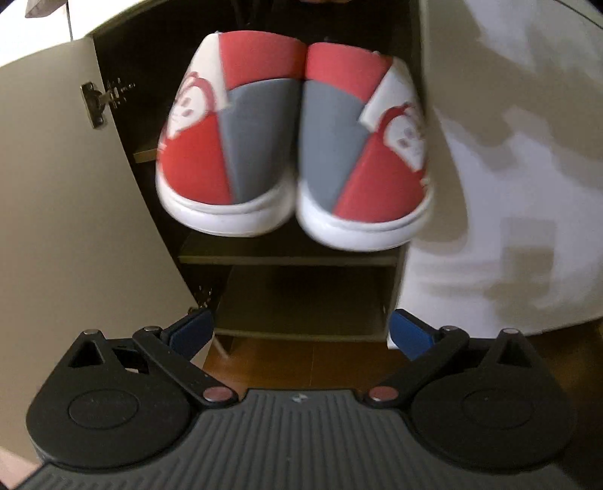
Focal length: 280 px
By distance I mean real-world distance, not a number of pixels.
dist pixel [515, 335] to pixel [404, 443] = 0.066 m.
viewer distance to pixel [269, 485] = 0.034 m.
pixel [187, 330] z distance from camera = 0.106 m.
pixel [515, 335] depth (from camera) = 0.077 m.
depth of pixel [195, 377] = 0.067 m.
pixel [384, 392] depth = 0.061 m.
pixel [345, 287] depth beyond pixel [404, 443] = 0.598 m.
